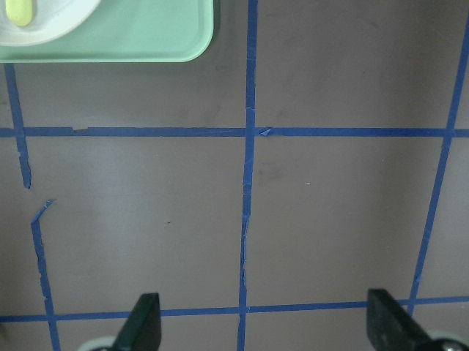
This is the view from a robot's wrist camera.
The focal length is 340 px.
* **the plate seen at (56, 17) left/right from fingers:** Left 0.184 meters.
* **gripper advance to level with the plate seen at (56, 17):** 0.179 meters.
